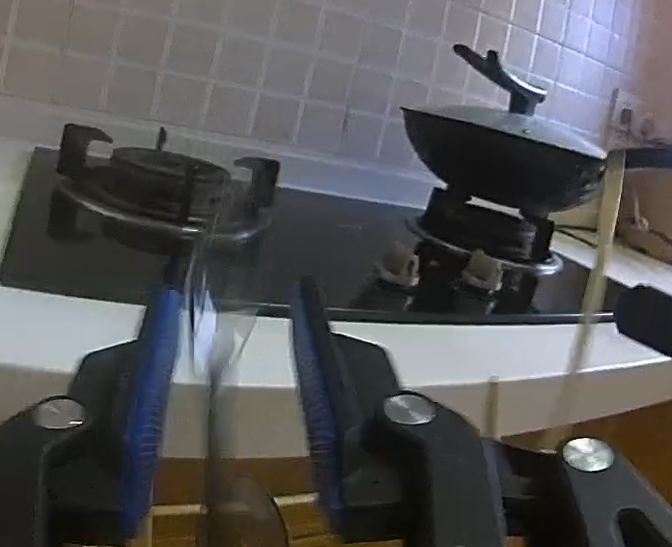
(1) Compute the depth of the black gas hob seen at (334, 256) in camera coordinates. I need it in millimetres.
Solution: From the lens, the black gas hob seen at (334, 256) is about 562 mm away.
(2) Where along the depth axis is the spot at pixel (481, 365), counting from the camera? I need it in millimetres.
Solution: From where the picture was taken, the spot at pixel (481, 365) is about 410 mm away.
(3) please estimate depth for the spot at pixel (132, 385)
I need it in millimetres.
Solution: The spot at pixel (132, 385) sits 89 mm from the camera.
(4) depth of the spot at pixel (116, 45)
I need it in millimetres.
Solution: The depth of the spot at pixel (116, 45) is 739 mm.
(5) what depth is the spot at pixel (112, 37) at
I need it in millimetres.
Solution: In this image, the depth of the spot at pixel (112, 37) is roughly 732 mm.
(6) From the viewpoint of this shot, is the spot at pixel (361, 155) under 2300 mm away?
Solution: yes
